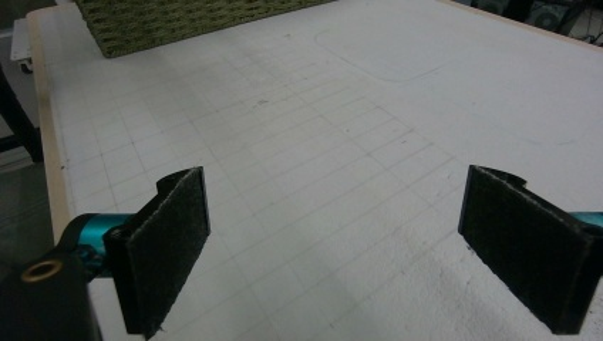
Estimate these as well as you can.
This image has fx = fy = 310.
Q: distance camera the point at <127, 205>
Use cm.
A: 20.1
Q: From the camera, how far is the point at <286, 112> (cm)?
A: 26.5
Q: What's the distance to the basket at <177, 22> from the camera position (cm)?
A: 36.1
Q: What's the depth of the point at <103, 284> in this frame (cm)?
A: 16.4
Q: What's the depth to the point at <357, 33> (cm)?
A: 37.5
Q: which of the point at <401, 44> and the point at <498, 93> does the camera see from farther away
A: point at <401, 44>
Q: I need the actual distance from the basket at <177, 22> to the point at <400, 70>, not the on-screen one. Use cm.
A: 26.2
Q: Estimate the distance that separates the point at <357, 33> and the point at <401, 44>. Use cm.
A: 5.7
